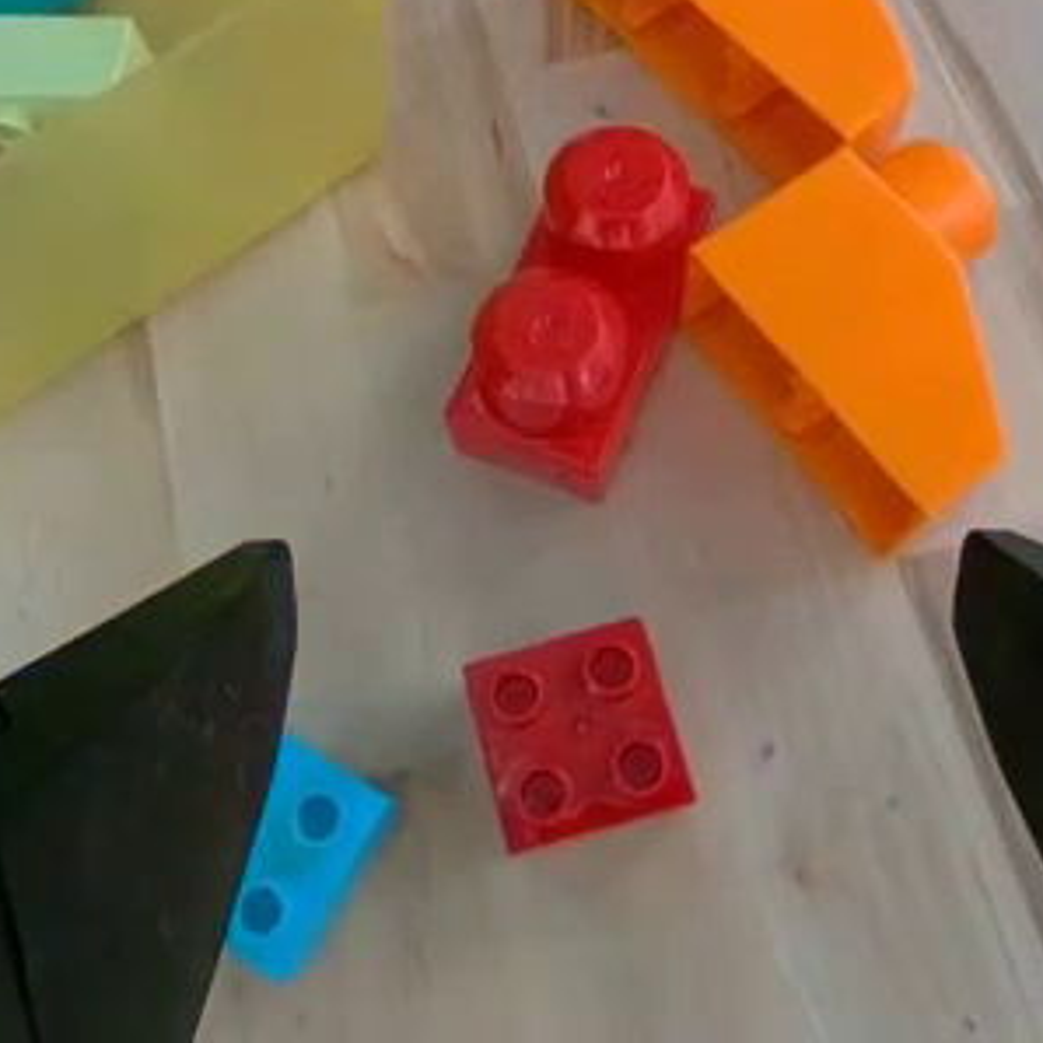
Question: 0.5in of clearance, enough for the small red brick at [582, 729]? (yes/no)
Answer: No

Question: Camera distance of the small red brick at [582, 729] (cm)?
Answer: 18.6cm

